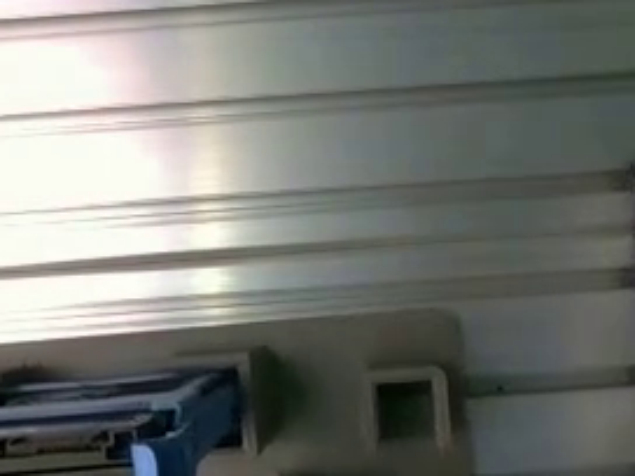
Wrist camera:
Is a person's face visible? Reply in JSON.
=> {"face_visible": false}
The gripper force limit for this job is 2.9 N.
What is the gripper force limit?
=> 2.9 N
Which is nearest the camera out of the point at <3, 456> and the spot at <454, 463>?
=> In this photo, of the point at <3, 456> and the spot at <454, 463>, the one closer to the camera is the point at <3, 456>.
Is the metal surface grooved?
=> Yes, it has long grooves.
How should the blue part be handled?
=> Grip it gently and avoid scraping nearby edges.
